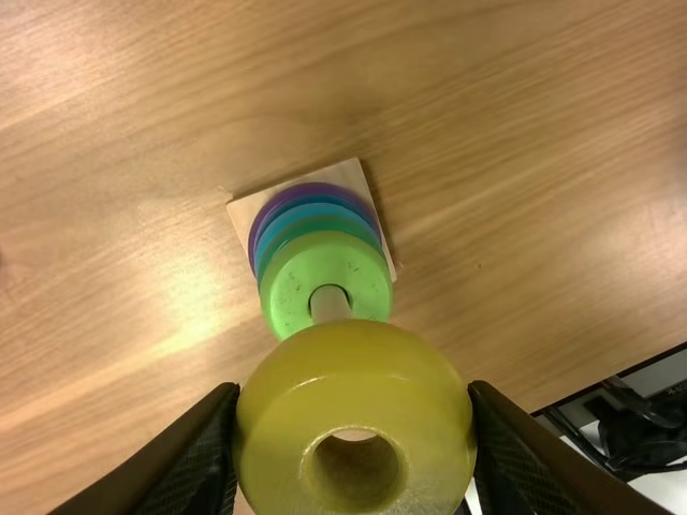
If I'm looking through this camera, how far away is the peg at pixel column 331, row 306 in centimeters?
14.7 cm
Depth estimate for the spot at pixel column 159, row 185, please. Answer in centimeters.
25.7 cm
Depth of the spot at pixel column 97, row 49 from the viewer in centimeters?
23.3 cm
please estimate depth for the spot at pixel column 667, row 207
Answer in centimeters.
30.8 cm
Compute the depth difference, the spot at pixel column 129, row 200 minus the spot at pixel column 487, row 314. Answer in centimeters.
-5.5 cm
